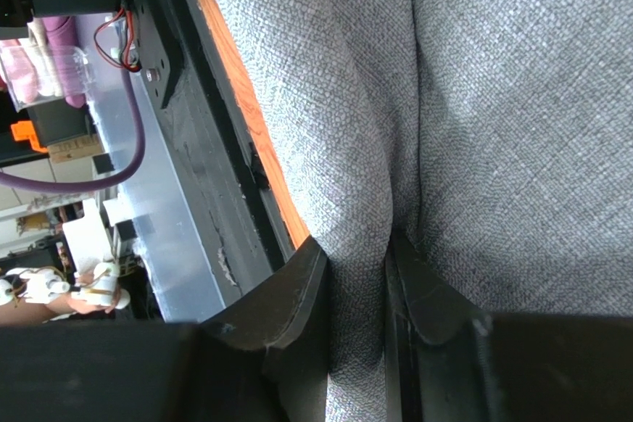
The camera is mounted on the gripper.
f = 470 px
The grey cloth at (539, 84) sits 7.5 centimetres from the gripper's fingertips.
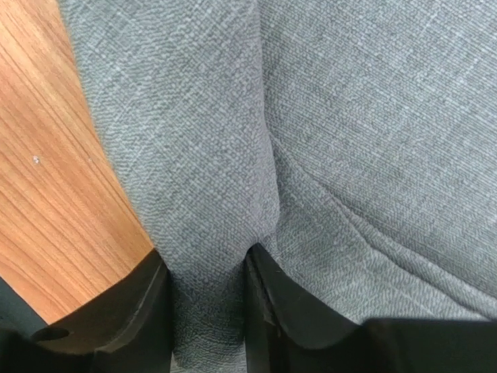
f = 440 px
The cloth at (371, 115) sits 7.1 centimetres from the gripper's fingertips.
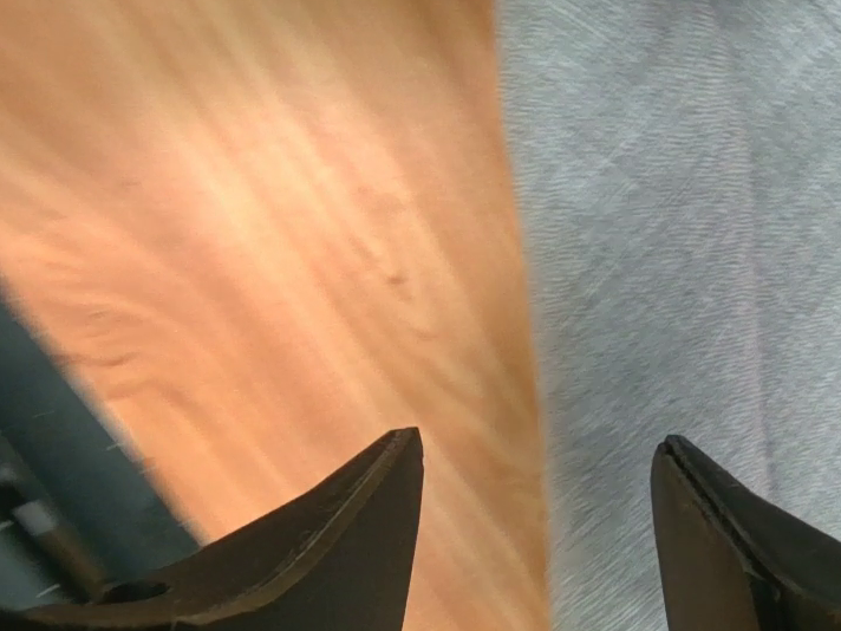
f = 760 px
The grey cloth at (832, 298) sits 9.4 centimetres from the gripper's fingertips.
